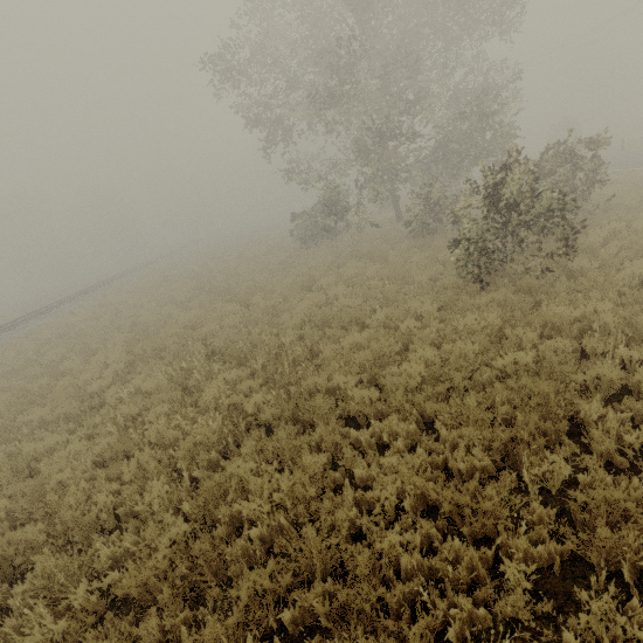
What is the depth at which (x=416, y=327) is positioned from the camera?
8.51 meters

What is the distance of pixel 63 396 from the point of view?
9.72 m

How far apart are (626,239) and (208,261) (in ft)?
94.1

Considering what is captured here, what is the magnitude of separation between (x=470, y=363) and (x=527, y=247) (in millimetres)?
7026

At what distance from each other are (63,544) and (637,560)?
6701mm

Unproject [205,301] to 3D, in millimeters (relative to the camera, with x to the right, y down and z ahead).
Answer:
(-5459, -937, 18089)

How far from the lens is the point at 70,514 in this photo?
5.35 metres

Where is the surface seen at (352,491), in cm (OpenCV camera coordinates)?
(39, 211, 454)

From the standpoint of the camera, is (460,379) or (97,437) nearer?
(460,379)

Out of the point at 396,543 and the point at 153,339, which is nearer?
the point at 396,543

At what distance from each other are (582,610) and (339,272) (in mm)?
12956

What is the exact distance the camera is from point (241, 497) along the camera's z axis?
5.14 m

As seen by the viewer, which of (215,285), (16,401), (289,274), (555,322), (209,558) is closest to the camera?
(209,558)

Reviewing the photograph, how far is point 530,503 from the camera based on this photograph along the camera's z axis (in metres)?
4.02

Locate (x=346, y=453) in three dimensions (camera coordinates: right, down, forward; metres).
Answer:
(0.37, 1.91, 5.34)

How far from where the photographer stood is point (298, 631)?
3550mm

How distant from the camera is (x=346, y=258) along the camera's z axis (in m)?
17.0

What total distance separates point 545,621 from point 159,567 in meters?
3.87

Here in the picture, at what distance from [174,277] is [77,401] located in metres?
18.3

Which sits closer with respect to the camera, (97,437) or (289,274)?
(97,437)

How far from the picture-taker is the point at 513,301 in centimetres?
783

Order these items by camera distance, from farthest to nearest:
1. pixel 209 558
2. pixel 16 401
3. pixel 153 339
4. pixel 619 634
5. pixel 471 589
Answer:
pixel 153 339 → pixel 16 401 → pixel 209 558 → pixel 471 589 → pixel 619 634
